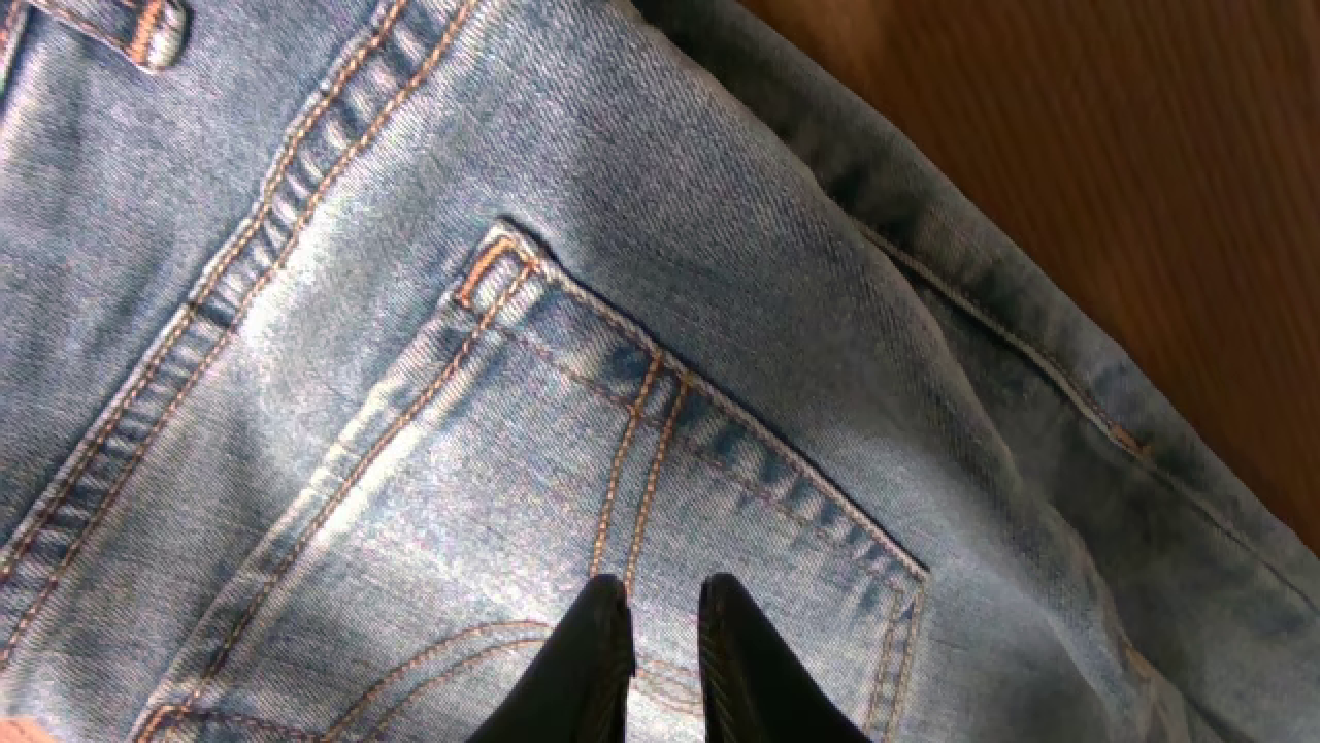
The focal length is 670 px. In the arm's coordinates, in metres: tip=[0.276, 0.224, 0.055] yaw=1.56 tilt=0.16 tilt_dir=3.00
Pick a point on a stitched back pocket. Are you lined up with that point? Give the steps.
Stitched back pocket: at (617, 455)
Spot straight below the gripper: (657, 515)
Error right in the image: about -0.006 m
Error up in the image: about 0.013 m
Image right, in the arm's axes = (cos(yaw), sin(yaw)) = (cos(1.56), sin(1.56)) = (0.011, 1.000)
Image up, in the arm's axes = (-sin(yaw), cos(yaw)) = (-1.000, 0.011)
Move = error right * image right + error up * image up = -0.006 * (0.011, 1.000) + 0.013 * (-1.000, 0.011) = (-0.013, -0.006) m
Goal = tip + move = (0.276, 0.224) + (-0.013, -0.006) = (0.263, 0.218) m
Length of the move = sqrt((-0.013)^2 + (-0.006)^2) = 0.014 m
Lined up (within 0.02 m)? 0.014 < 0.02, so yes
